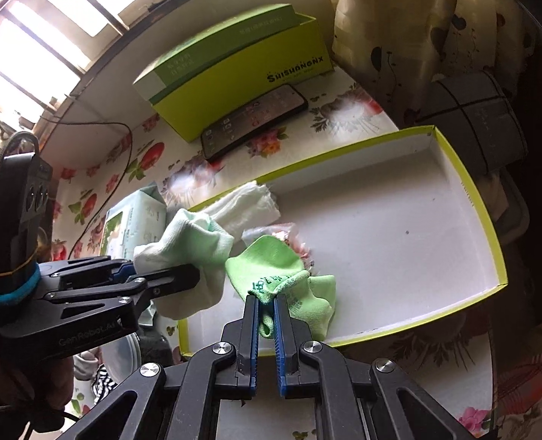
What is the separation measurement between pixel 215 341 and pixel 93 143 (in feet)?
1.96

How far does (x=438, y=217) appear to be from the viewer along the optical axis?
0.17m

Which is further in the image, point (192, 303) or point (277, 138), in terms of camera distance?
point (277, 138)

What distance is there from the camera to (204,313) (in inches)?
8.66

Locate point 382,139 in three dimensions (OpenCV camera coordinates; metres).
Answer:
(0.101, -0.075, 0.185)

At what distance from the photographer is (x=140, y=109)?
1.458 ft

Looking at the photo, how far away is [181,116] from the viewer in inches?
12.53

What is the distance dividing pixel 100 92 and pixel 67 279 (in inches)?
18.71

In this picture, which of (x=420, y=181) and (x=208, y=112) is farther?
(x=208, y=112)

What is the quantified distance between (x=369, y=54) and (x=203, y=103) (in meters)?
0.26

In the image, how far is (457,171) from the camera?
0.493 feet

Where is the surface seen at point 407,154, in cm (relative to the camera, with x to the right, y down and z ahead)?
(13.2, -6.6, 19.2)

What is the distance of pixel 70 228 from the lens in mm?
450

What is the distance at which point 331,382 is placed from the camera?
0.06 meters

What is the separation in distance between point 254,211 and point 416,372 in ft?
0.67

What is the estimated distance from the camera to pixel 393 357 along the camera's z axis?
0.475 ft

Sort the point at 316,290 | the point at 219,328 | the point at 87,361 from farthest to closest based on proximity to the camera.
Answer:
1. the point at 87,361
2. the point at 219,328
3. the point at 316,290

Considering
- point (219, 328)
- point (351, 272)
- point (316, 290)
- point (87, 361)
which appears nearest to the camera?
point (316, 290)

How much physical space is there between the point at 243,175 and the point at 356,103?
0.18 meters

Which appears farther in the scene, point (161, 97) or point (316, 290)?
point (161, 97)

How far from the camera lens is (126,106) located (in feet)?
1.38

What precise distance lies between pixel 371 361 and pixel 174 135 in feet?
1.50

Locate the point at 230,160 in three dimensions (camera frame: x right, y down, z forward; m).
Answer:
(-0.053, -0.080, 0.302)
